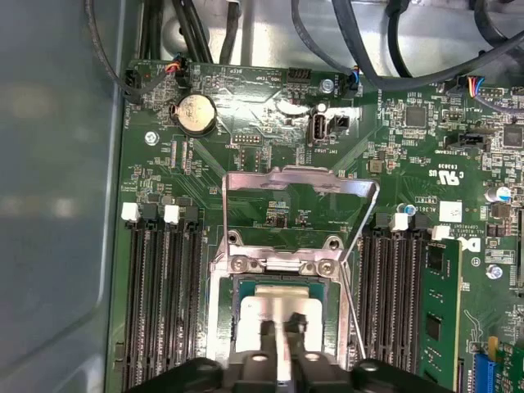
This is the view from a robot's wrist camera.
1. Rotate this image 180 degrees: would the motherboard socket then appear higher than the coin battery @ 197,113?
Yes
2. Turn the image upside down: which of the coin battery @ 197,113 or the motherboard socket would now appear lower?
The coin battery
